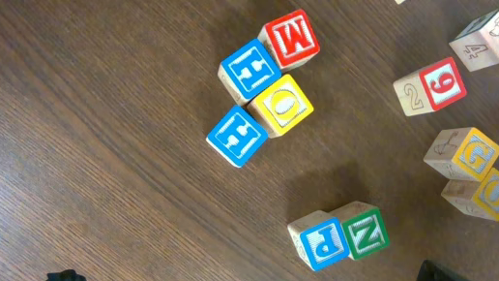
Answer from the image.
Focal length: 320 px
If one sentence says the green cube at (360,217) is not left of centre and another says the green cube at (360,217) is not right of centre, which sentence is correct, the second or the first? -> the first
Sweeping across the picture rightward, which of the blue block at (323,240) or the blue-faced cube at (237,137) gets touched first? -> the blue-faced cube
Would tapping the green cube at (360,217) from the right move it closer to the middle of the image? -> yes
Which way would a fan aimed from the blue-faced cube at (237,137) at the blue block at (323,240) push the air, left or right as seen by the camera? -> right
